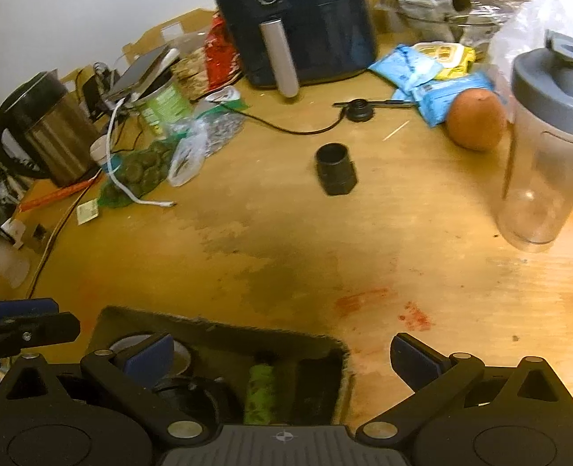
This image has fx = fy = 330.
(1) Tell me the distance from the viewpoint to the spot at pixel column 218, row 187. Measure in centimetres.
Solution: That's 45.6 cm.
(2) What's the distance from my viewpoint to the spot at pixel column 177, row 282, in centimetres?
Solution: Close to 37.4 cm.
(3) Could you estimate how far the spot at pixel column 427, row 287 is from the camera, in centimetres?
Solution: Maybe 28.3 cm.
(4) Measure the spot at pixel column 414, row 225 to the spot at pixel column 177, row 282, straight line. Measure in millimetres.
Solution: Roughly 271 mm in a straight line.
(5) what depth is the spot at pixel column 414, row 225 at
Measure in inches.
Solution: It's roughly 12.9 in from the lens.
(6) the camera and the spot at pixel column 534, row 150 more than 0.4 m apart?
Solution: no
